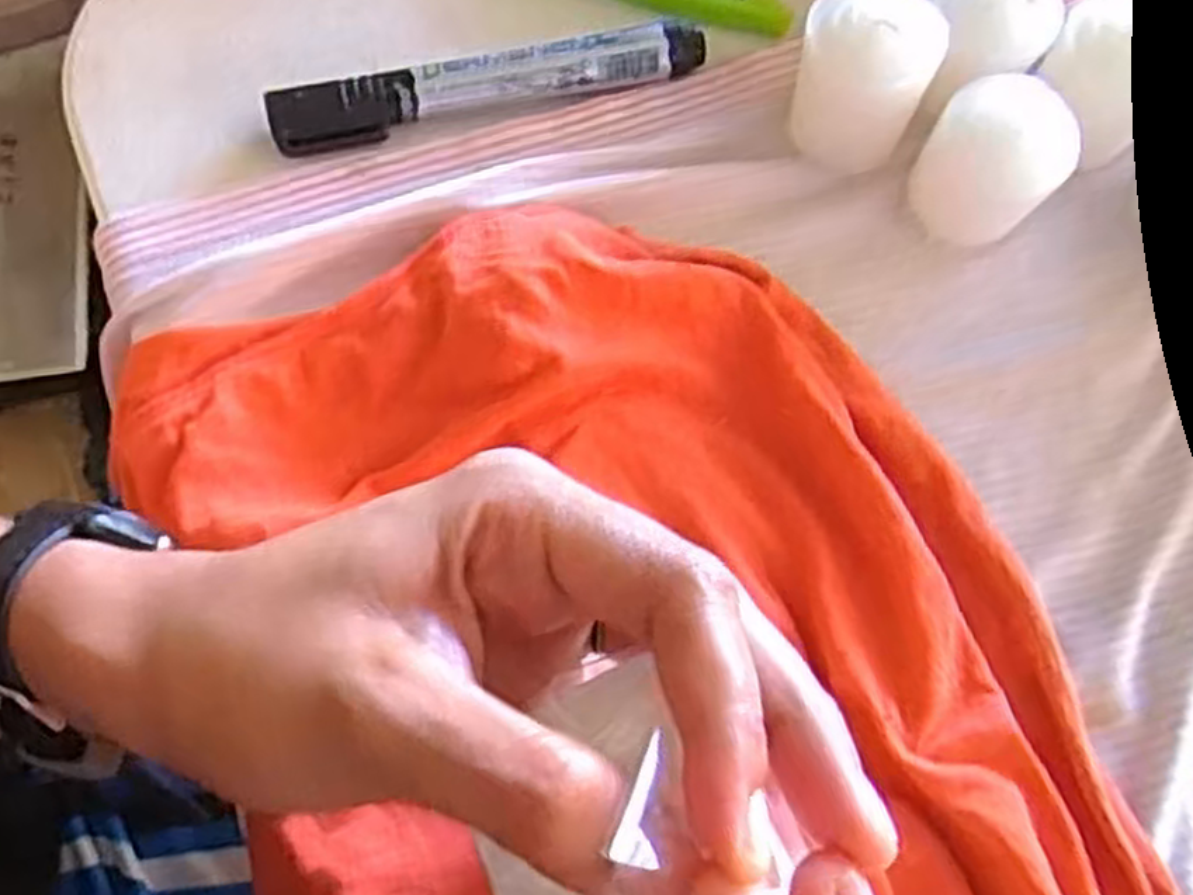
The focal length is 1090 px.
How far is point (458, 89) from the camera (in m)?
0.33
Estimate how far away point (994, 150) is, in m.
0.30
